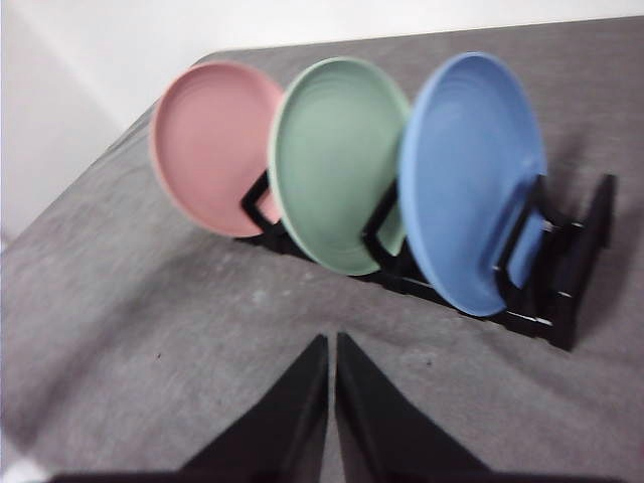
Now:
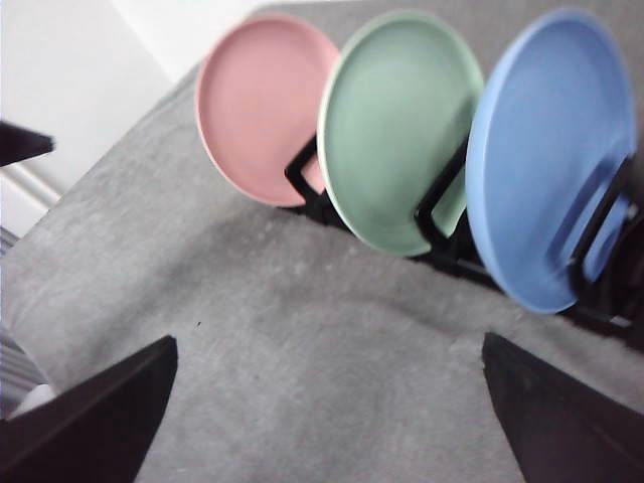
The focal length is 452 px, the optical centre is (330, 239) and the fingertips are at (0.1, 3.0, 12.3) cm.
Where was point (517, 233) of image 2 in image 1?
[450, 247]
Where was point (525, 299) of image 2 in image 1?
[462, 305]
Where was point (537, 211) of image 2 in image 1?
[467, 227]
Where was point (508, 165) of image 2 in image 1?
[437, 186]
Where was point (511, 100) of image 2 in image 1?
[435, 129]
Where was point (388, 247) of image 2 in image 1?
[341, 267]
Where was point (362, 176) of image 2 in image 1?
[313, 203]
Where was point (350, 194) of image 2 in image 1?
[304, 219]
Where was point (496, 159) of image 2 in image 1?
[427, 181]
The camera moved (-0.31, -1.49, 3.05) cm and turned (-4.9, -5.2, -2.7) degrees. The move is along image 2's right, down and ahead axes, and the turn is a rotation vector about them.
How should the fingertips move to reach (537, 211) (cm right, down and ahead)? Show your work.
In image 1: (467, 227)
Lens distortion: small, but there's too little parallax to triangulate reliably
Depth by eye ≈ 33.3 cm
Right of the camera = (x - centre x) × depth / focal length = (537 - 330) × 33.3 / 452 = 15.3 cm
Down from the camera = (y - centre y) × depth / focal length = (211 - 239) × 33.3 / 452 = -2.1 cm
From the fingertips = (right, down, depth) - fingertips = (15.3, -2.1, 33.3) - (0.1, 3.0, 12.3) = (15.2, -5.1, 21.0) cm
If I closed now, would that point be between the fingertips? no
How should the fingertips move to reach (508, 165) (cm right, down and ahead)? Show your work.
In image 1: (437, 186)
Lens distortion: small
Corrected for the turn = (437, 186) rotated by (4.9, 5.2, 2.7) degrees = (487, 151)
Shift in x = 487 - 508 = -21 px
Pixels from centre = 487 - 330 = 157 px
Depth = (focal length × move right - pixels from centre × move ahead) / shift = (452 × (-0.31) - 157 × 3.05) / (-21) = (-140.12 - 478.85) / (-21) = -618.97 / (-21) = 29.5 cm
Right of the camera = (x - centre x) × depth / focal length = (508 - 330) × 29.5 / 452 = 11.6 cm
Down from the camera = (y - centre y) × depth / focal length = (165 - 239) × 29.5 / 452 = -4.8 cm
From the fingertips = (right, down, depth) - fingertips = (11.6, -4.8, 29.5) - (0.1, 3.0, 12.3) = (11.5, -7.8, 17.2) cm
If I closed now, would that point be between the fingertips? no
